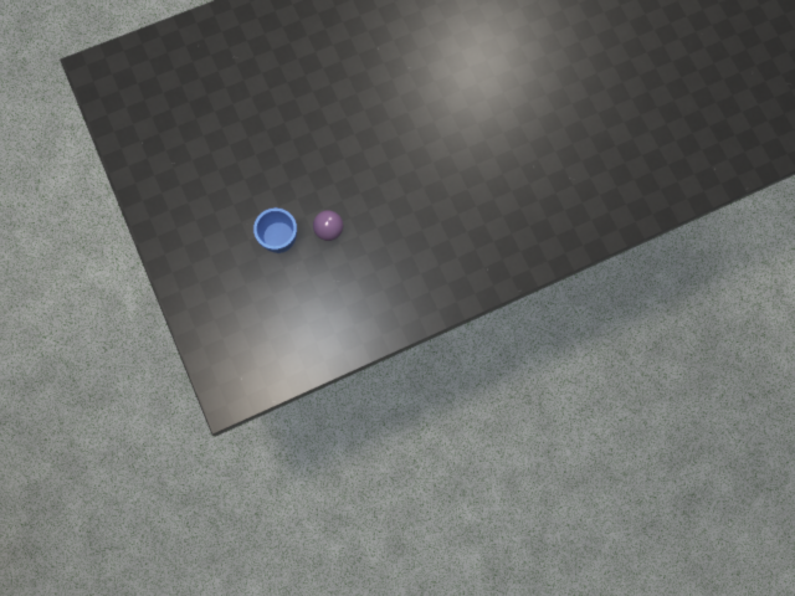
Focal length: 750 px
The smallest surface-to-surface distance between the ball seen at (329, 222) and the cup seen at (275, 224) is 0.8 inches.
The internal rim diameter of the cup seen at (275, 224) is 1.9 inches.
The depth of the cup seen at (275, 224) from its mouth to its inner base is 1.4 inches.
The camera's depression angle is 78°.
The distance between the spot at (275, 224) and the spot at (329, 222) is 3.3 inches.
